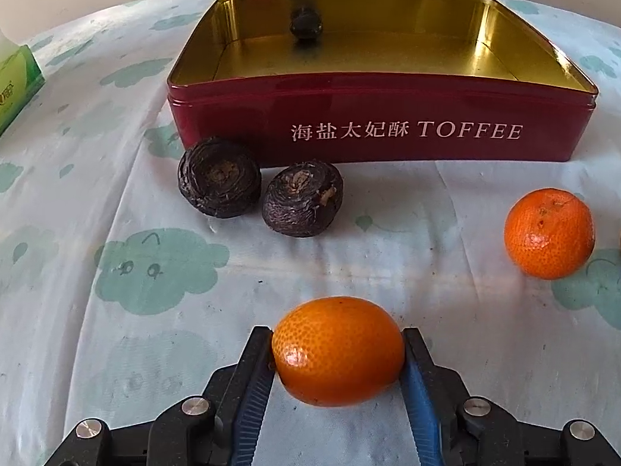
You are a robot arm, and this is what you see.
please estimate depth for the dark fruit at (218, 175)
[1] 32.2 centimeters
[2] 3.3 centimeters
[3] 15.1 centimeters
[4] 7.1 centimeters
[3] 15.1 centimeters
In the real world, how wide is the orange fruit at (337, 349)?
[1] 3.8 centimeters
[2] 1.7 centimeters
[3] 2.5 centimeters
[1] 3.8 centimeters
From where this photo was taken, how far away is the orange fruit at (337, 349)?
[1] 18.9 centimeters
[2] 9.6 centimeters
[2] 9.6 centimeters
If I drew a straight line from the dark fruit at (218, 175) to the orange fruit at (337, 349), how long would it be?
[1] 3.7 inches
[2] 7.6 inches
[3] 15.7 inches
[1] 3.7 inches
